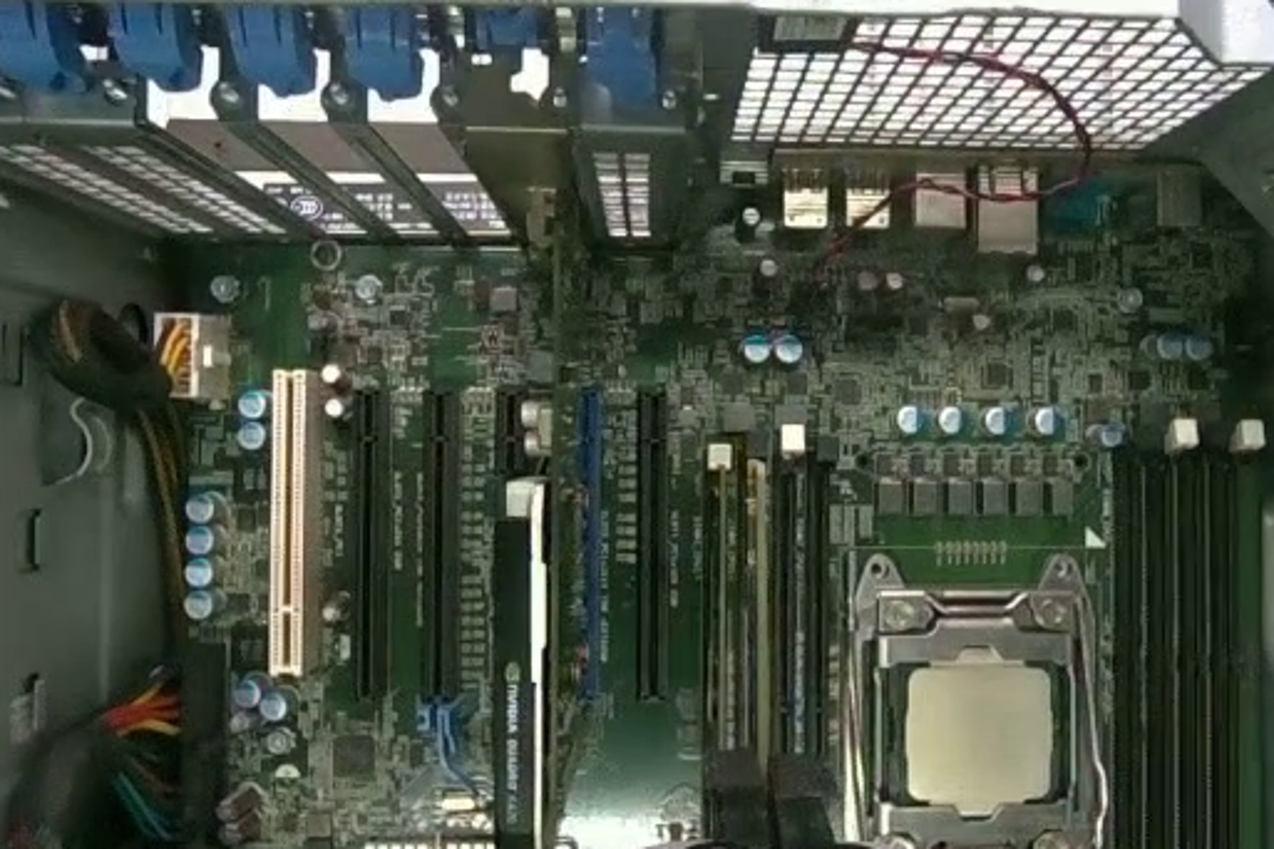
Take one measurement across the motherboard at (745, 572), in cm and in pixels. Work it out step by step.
Real size ≈ 31.6 cm
Edges: (187, 615), (1254, 534)
Apparent size = sqrt((1254 - 187)^2 + (615 - 534)^2) = 1070 px
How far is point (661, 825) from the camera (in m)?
0.288
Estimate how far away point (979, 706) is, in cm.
28.7
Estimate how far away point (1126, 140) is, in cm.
25.5
